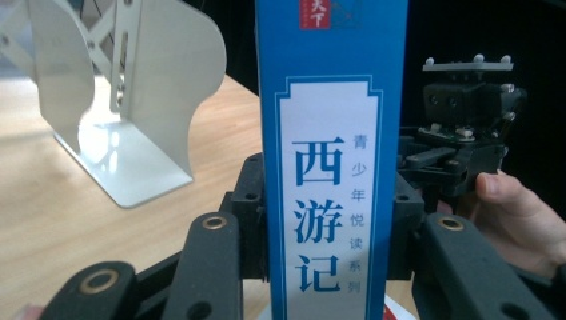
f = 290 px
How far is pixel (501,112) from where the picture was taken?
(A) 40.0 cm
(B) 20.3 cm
B

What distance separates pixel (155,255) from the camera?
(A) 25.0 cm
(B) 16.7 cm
A

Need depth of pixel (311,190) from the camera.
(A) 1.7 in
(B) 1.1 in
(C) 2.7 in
C

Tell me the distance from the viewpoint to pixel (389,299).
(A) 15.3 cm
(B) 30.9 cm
B

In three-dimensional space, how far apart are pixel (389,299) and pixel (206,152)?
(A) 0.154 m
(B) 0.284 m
B

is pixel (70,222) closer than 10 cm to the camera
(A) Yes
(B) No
B

